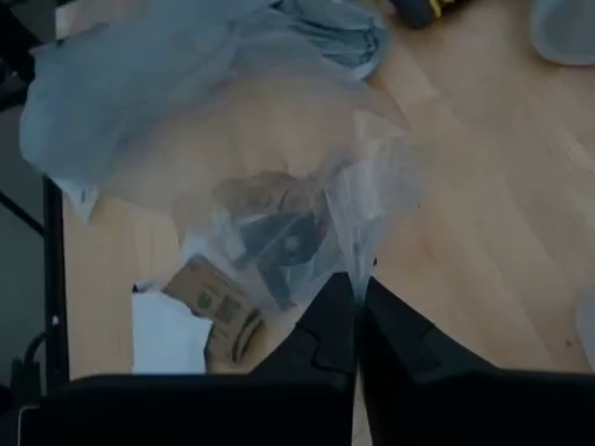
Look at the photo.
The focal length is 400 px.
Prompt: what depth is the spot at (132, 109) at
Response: 17.5 inches.

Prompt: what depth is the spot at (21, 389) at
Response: 12.6 inches.

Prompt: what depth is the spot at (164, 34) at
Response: 17.0 inches.

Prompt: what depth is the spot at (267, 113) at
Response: 17.7 inches.

